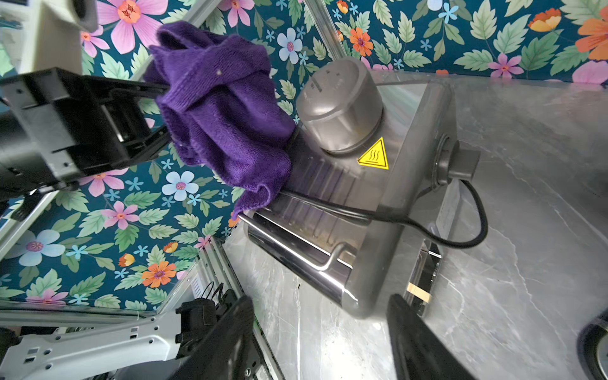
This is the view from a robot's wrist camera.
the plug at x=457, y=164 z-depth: 187mm
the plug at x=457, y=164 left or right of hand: right
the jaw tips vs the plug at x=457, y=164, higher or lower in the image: lower
